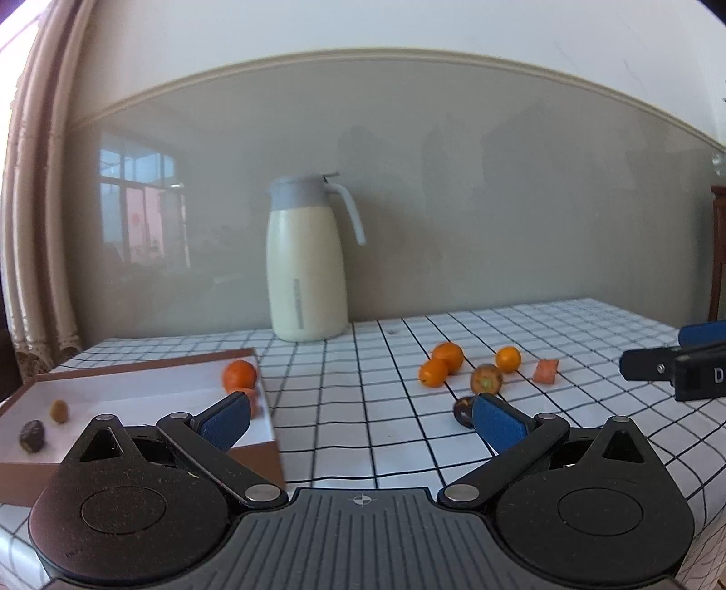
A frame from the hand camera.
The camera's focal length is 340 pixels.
### What's nearer the camera in this picture, the point at x=183, y=474 or the point at x=527, y=296? Reply in plain English.
It's the point at x=183, y=474.

### Can you tell how far the point at x=523, y=119 is from the camera? Reply in plain English.
I'd say 60.5cm.

### Report the depth value at the point at x=501, y=495. Reply in plain English.
6.2cm from the camera.

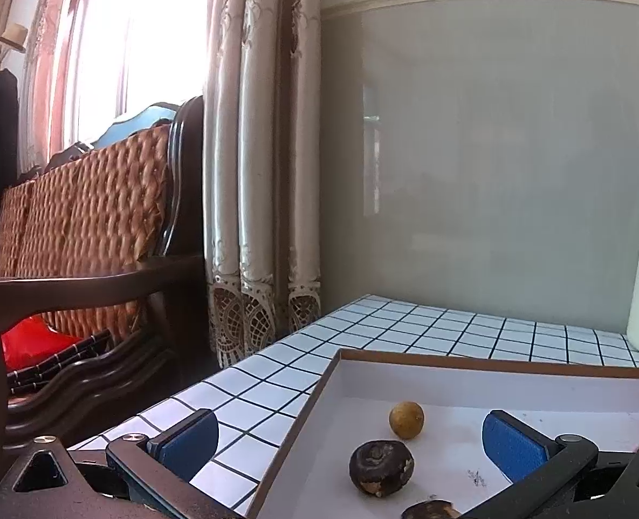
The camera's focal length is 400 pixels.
### What's nearer the camera in this picture, the point at x=523, y=103 or the point at x=296, y=207? Reply in plain English.
It's the point at x=523, y=103.

### Can you tell how far the point at x=458, y=165 is from the camera? Reply in plain English.
I'd say 61.4cm.

### Report the depth value at the point at x=224, y=9. Reply in plain English.
63.6cm from the camera.

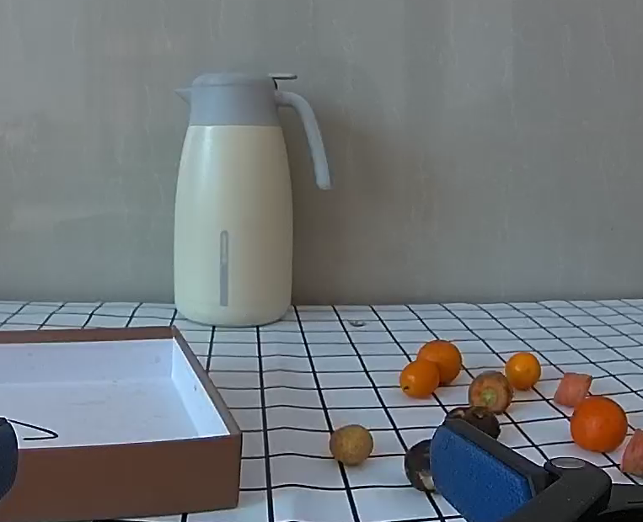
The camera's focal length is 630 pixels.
### Can you tell how far the point at x=192, y=67 is from the camera? Reply in plain English.
I'd say 75.0cm.

### Report the depth value at the point at x=550, y=214. Reply in plain English.
83.6cm from the camera.

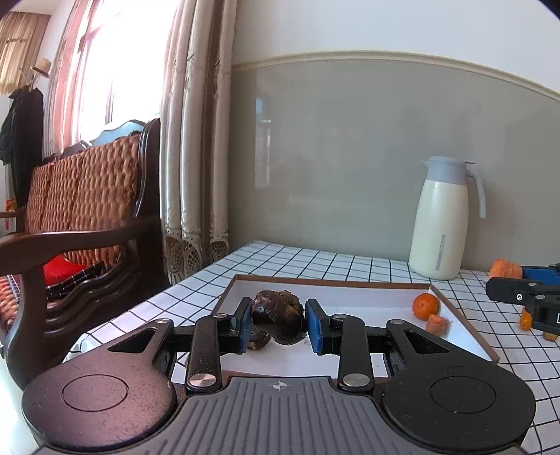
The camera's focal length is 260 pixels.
### Can you tell how far the point at x=326, y=246 is from the camera? Reply in plain English.
I'd say 72.7cm.

### Report the depth value at the point at x=396, y=368. Reply in plain English.
7.2cm from the camera.

